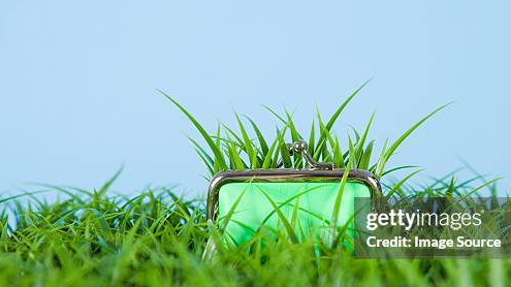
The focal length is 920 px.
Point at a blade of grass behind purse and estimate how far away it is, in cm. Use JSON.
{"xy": [202, 133], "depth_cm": 50.2}
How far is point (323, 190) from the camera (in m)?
0.433
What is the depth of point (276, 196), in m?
0.435
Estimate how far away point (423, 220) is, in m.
0.418
